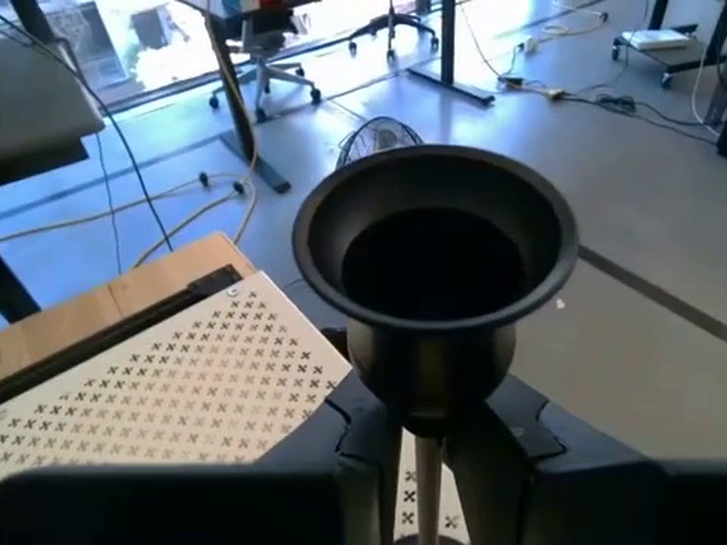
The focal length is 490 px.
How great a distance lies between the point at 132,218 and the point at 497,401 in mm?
2541

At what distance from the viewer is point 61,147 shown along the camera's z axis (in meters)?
0.699

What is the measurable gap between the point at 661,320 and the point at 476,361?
177.7cm

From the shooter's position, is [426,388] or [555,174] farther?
[555,174]

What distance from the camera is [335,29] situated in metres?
3.527

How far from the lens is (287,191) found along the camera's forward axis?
2.355 m

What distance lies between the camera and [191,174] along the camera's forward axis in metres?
2.576

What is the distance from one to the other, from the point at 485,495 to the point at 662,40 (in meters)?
3.523

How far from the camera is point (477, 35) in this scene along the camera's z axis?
3.589 metres

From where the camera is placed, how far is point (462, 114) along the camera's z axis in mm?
2740

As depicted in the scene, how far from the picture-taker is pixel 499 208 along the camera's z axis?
75mm

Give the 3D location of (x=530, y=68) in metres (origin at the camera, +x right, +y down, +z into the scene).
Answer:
(1.075, -1.308, 3.103)

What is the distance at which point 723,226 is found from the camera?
72.96 inches

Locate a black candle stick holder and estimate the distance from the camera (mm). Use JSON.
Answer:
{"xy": [432, 258], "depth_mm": 83}

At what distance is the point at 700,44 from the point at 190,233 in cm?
303.7

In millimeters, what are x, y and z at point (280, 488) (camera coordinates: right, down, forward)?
(-6, 15, 35)

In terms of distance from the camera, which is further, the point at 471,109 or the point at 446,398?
the point at 471,109

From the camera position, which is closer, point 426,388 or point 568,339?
point 426,388
